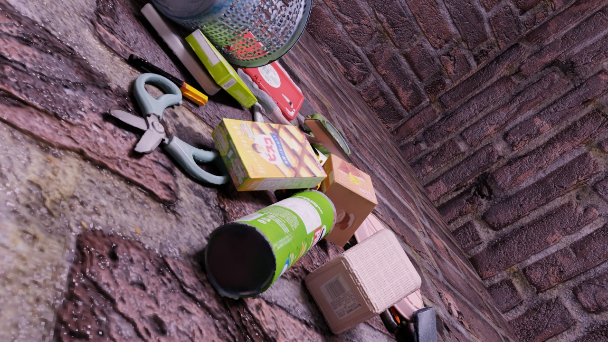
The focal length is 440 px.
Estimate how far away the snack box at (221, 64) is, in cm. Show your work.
Edge pixels: (190, 33), (250, 107)
Physical size across the view ~ 14.7 cm
Apparent size = sqrt((250 - 190)**2 + (107 - 33)**2) = 95 px
Depth = focal length * physical size / apparent size = 440 * 14.7 / 95 = 68.1 cm
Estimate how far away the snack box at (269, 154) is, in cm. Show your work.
Edge pixels: (212, 132), (326, 176)
Physical size across the view ~ 15.5 cm
Apparent size = sqrt((326 - 212)**2 + (176 - 132)**2) = 122 px
Depth = focal length * physical size / apparent size = 440 * 15.5 / 122 = 55.9 cm
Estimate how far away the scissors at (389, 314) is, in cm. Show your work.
Edge pixels: (347, 243), (398, 330)
Physical size across the view ~ 16.7 cm
Apparent size = sqrt((398 - 347)**2 + (330 - 243)**2) = 101 px
Depth = focal length * physical size / apparent size = 440 * 16.7 / 101 = 72.8 cm
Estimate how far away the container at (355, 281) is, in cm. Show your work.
Edge pixels: (319, 308), (406, 254)
Physical size across the view ~ 12.8 cm
Apparent size = sqrt((406 - 319)**2 + (308 - 254)**2) = 102 px
Depth = focal length * physical size / apparent size = 440 * 12.8 / 102 = 55.2 cm
